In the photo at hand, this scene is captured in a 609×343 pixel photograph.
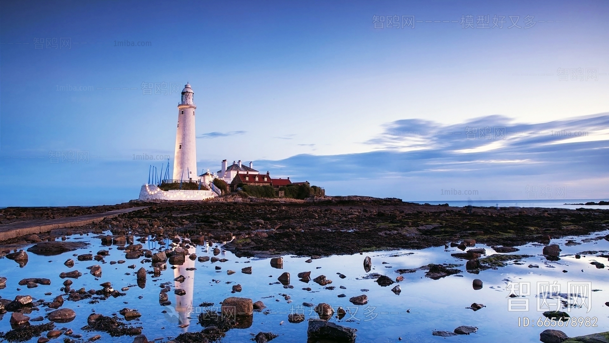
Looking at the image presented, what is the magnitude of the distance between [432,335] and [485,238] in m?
14.2

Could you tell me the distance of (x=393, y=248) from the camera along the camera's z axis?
15125 millimetres

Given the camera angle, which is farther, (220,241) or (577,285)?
(220,241)

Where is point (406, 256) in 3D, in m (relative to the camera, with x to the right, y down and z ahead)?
(3.81, 3.19, 13.27)

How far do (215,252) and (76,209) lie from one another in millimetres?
43753

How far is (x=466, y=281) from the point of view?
380 inches

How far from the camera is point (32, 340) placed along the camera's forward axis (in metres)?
5.30

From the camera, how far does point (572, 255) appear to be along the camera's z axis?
13.8 metres

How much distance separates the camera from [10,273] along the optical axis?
9.94 metres

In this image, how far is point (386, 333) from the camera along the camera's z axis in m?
6.05

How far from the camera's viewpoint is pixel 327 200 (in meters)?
73.4

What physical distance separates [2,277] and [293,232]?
11.6 metres

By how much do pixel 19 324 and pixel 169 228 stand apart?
53.3 feet

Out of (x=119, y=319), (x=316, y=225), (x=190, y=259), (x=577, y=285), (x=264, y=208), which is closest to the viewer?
(x=119, y=319)

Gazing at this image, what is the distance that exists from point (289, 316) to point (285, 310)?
0.44m

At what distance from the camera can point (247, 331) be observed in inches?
233

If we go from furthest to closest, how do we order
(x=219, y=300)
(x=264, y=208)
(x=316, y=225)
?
(x=264, y=208)
(x=316, y=225)
(x=219, y=300)

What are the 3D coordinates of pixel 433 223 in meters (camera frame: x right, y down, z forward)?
(9.06, 3.67, 24.84)

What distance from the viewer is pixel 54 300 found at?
280 inches

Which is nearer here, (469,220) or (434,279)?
(434,279)

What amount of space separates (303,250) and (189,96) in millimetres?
54128

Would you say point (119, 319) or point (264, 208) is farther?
point (264, 208)

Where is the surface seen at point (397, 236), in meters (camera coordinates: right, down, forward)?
(4.82, 3.35, 18.28)
